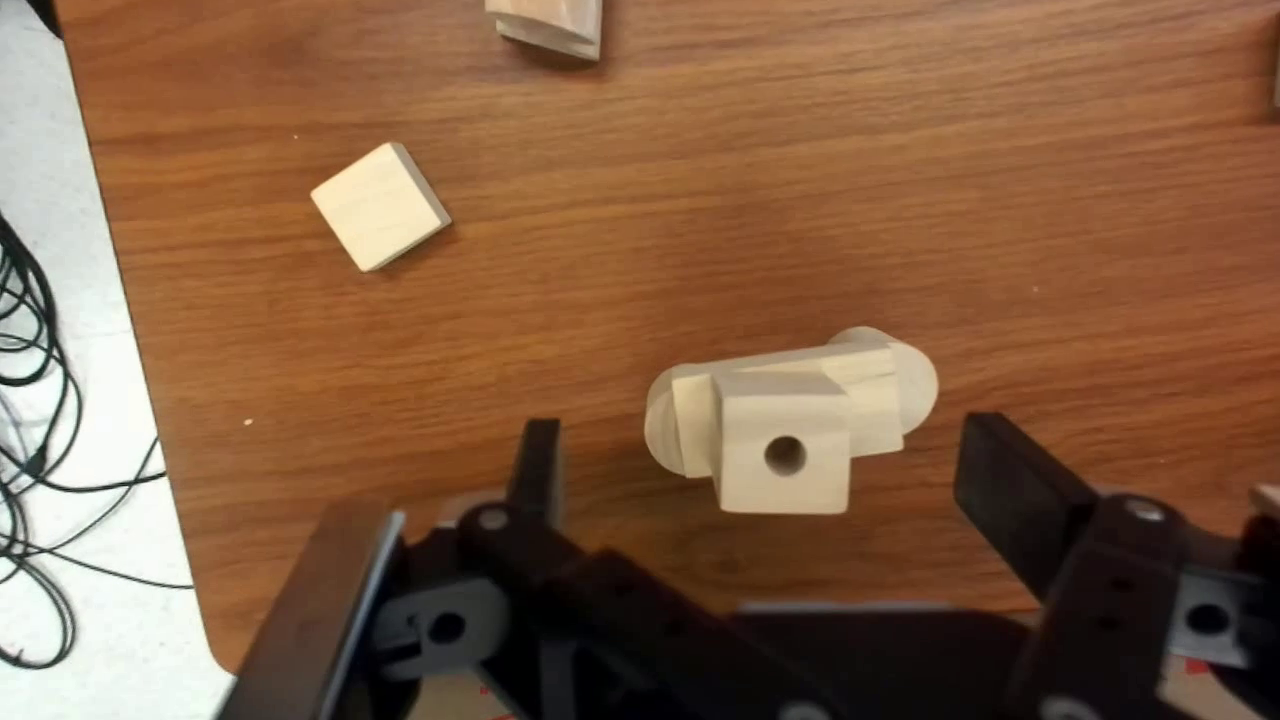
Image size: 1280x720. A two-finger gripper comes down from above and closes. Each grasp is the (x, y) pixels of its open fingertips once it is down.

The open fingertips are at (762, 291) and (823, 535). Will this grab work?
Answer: Yes

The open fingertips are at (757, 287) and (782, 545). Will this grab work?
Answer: Yes

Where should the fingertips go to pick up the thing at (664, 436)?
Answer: [[681, 528], [903, 291]]

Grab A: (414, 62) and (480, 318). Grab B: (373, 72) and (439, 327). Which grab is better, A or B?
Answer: B

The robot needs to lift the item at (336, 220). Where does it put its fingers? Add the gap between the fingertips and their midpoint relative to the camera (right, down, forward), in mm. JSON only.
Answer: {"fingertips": [[322, 251], [457, 164]], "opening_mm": 54, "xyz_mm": [-81, -50, 237]}

